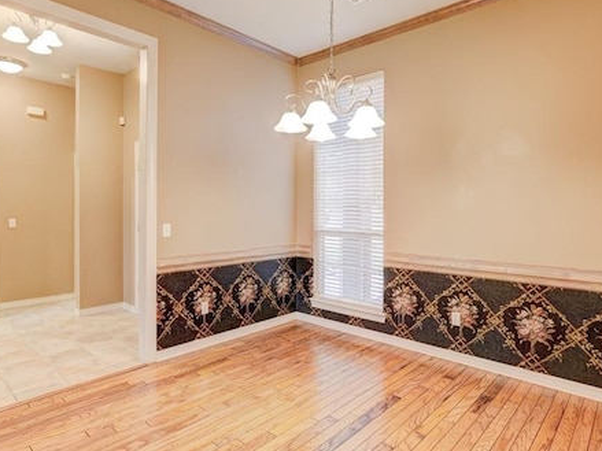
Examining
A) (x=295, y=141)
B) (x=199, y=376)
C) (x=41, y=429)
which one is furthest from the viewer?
(x=295, y=141)

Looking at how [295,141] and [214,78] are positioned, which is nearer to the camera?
[214,78]

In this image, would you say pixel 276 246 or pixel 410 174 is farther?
pixel 276 246

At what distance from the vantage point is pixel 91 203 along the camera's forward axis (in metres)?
5.27

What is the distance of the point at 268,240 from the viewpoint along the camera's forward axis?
15.0ft

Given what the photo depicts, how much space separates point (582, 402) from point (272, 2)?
403cm

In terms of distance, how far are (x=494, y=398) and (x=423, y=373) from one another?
576mm

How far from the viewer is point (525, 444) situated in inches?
93.6

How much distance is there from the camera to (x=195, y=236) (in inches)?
152

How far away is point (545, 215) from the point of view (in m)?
3.12

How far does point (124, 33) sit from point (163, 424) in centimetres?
302

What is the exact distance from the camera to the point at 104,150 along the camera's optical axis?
5.38 m

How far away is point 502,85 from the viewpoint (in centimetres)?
329

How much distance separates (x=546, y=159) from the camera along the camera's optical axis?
10.1 ft

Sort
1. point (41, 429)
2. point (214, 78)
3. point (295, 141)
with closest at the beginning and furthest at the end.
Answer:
point (41, 429)
point (214, 78)
point (295, 141)

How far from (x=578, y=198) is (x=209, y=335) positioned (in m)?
3.41

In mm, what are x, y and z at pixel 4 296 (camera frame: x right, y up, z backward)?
(-4075, -977, -5442)

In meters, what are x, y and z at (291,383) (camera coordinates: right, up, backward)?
(-0.08, -1.25, -3.18)

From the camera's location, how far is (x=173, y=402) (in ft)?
9.37

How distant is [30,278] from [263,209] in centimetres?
376

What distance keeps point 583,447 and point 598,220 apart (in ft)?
5.01

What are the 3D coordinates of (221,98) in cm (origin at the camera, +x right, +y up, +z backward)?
(-82, 131, -404)

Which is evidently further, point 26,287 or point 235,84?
point 26,287
